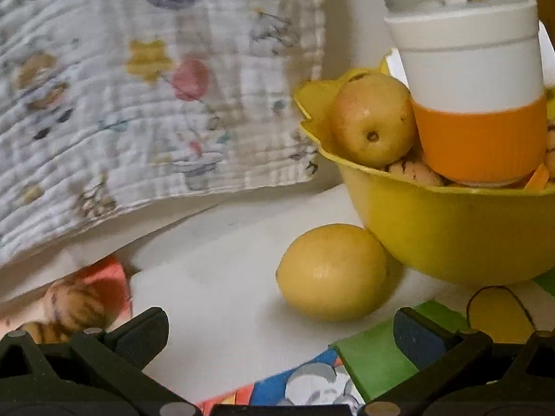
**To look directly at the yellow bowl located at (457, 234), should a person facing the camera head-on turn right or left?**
Left

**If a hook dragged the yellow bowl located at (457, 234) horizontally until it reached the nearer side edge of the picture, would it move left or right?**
Right

